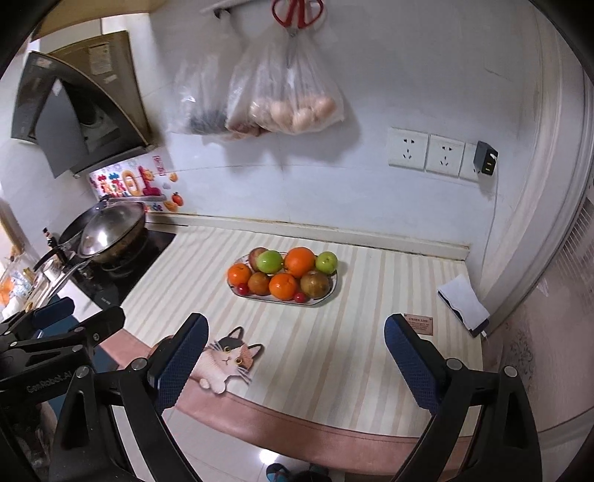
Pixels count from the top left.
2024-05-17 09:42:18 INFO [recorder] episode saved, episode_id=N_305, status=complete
Based on this photo, what's the distance between the surface at (422,209) and the surface at (229,350)? [cm]
56.5 centimeters.
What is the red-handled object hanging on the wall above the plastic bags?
A pair of scissors
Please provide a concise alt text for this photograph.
A two-fingered gripper faces a kitchen counter with a striped covering, on which a dish of assorted fruit has been placed.
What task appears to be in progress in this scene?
Possibly reaching for items on a kitchen counter
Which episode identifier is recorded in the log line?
The episode identifier recorded in the log line is N_305.
